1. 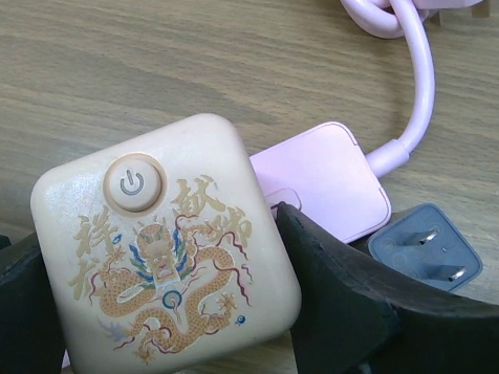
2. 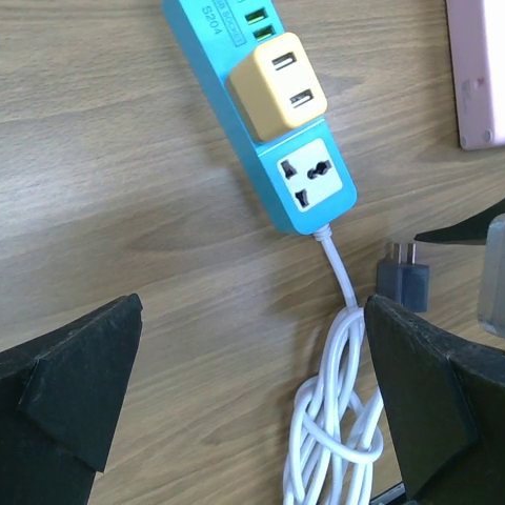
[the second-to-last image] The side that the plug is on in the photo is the right.
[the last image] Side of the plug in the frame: right.
